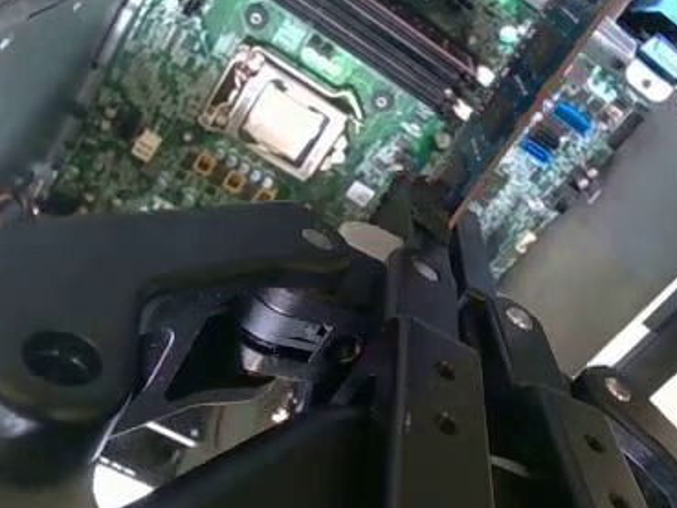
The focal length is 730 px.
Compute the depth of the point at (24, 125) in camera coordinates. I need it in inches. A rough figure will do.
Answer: 13 inches
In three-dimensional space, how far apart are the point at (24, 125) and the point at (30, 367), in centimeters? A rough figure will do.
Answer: 30 centimeters
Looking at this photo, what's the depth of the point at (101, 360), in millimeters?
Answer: 73 millimeters
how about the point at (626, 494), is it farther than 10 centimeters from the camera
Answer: no
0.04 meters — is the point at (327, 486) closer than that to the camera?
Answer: no
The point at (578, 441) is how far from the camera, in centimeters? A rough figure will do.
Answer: 9 centimeters
